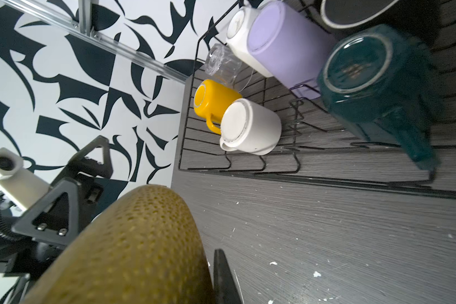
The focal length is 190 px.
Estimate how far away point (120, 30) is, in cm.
64.3
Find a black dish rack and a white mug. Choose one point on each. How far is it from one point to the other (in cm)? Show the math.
Black dish rack: at (318, 155), depth ≈ 30.0 cm
White mug: at (250, 126), depth ≈ 29.5 cm
Offset across the image ≈ 11.9 cm
Depth offset = 30.0 - 29.5 = 0.5 cm
Distance = sqrt(offset across the image^2 + depth offset^2) = sqrt(11.9^2 + 0.5^2) = 11.9 cm
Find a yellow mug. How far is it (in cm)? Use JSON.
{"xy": [215, 96], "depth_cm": 38.2}
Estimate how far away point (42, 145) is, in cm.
59.2
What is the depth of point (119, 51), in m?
0.71
